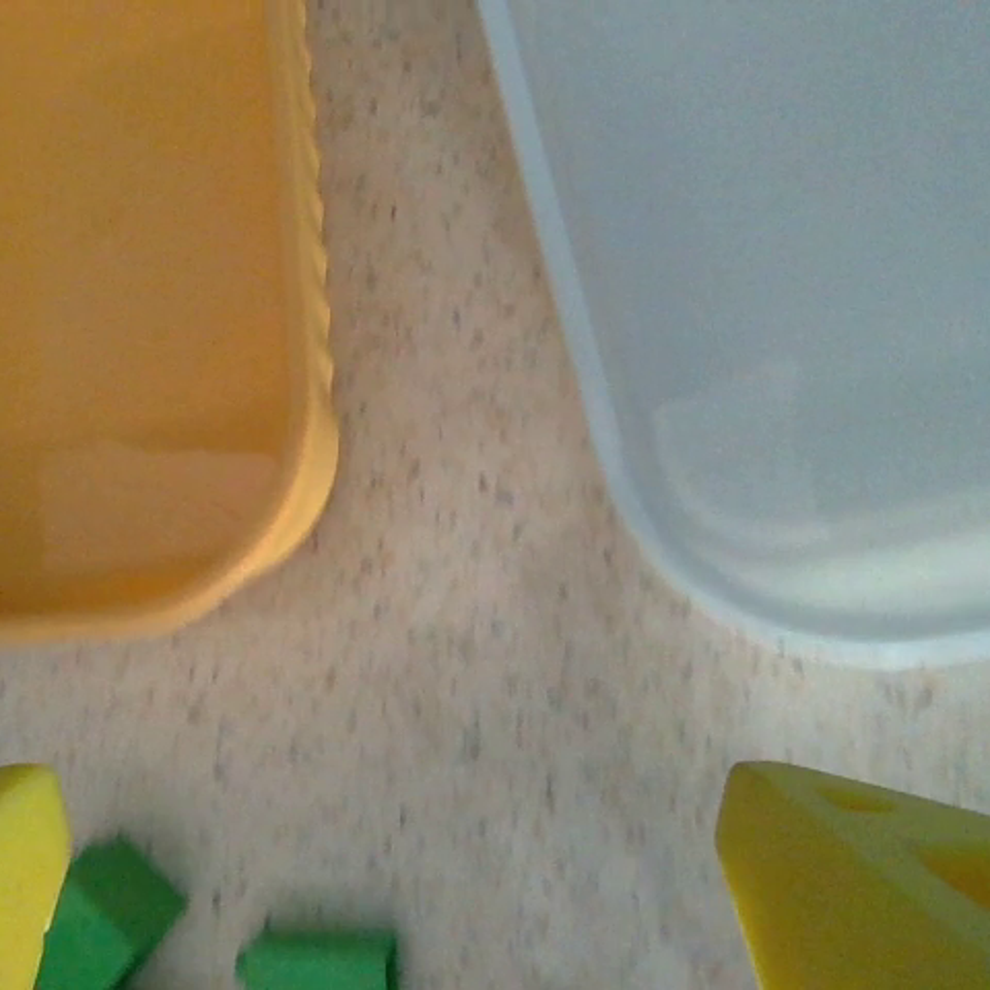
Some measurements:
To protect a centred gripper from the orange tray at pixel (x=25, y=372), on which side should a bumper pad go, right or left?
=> left
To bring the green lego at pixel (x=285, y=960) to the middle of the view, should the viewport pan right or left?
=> left
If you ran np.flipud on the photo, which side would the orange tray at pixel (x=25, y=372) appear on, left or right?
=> left
